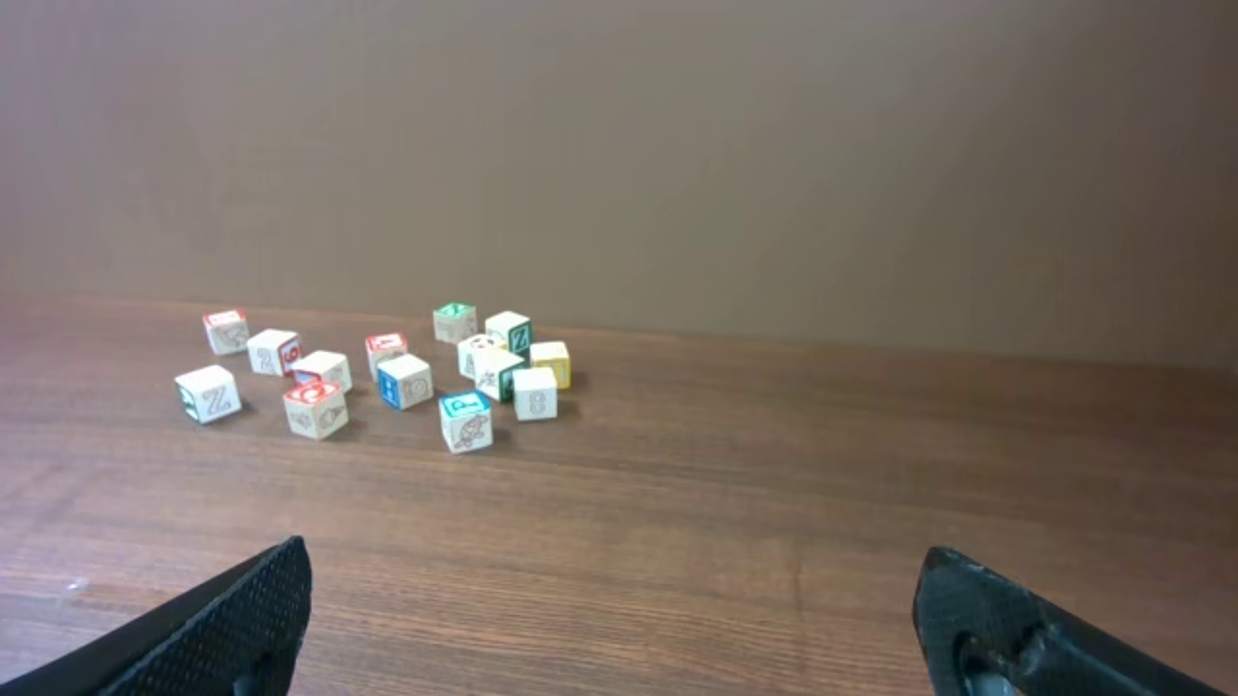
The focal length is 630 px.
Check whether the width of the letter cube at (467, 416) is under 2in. yes
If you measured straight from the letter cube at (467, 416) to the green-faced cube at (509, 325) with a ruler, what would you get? 6in
